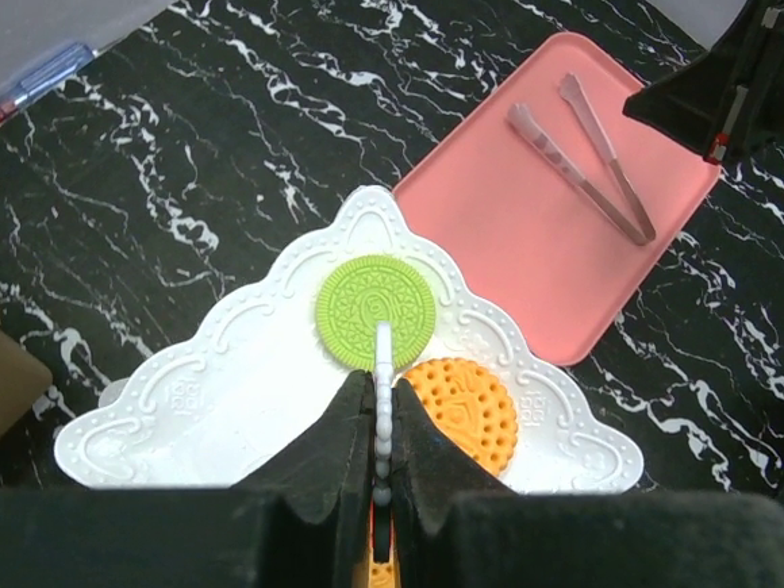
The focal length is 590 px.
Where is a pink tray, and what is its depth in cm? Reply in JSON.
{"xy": [545, 258], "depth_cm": 52.9}
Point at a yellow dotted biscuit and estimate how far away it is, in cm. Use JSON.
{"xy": [469, 407], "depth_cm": 19.5}
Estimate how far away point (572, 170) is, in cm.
54.6
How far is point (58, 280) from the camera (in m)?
0.455
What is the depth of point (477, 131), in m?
0.555
